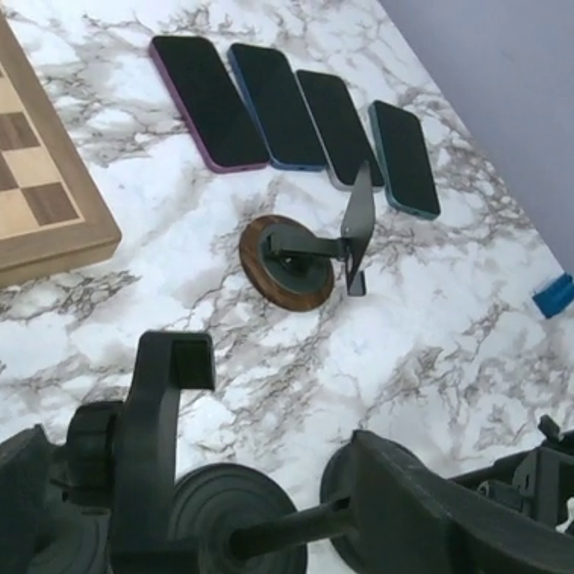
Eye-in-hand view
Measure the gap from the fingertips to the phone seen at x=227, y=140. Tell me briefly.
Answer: 44.8 cm away.
